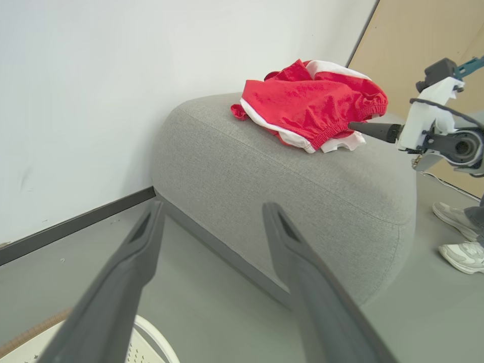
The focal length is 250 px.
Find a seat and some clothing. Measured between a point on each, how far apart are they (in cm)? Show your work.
Seat: pixel (299, 181), depth: about 41.5 cm
Clothing: pixel (309, 100), depth: about 43.3 cm
Offset across the image: about 14.3 cm
Depth offset = 43.3 - 41.5 = 1.8 cm
Distance = sqrt(offset across the image^2 + depth offset^2) = sqrt(14.3^2 + 1.8^2) = 14.4 cm
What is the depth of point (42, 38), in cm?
35.0
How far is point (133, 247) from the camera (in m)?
0.078
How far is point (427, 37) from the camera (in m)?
1.411
